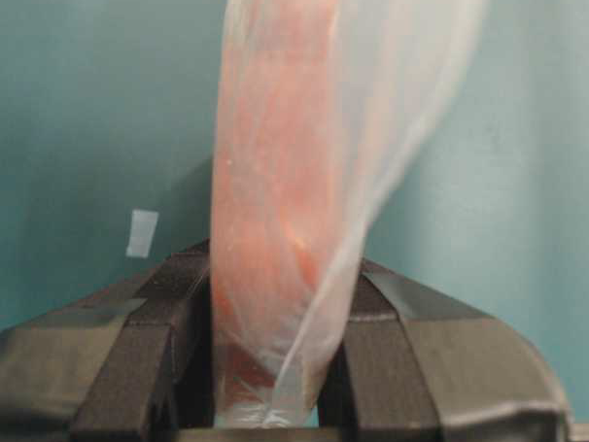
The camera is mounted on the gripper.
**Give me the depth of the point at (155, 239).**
The distance from the camera to the point at (155, 239) is 18.6 cm.

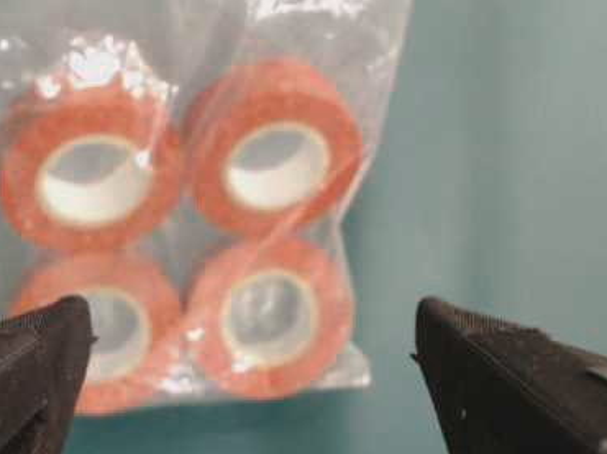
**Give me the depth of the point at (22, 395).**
The distance from the camera to the point at (22, 395) is 11.2 cm.

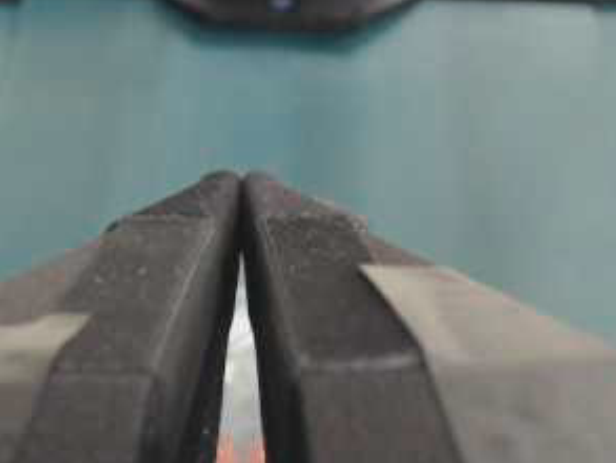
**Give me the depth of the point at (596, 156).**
The distance from the camera to the point at (596, 156) is 64.9 cm.

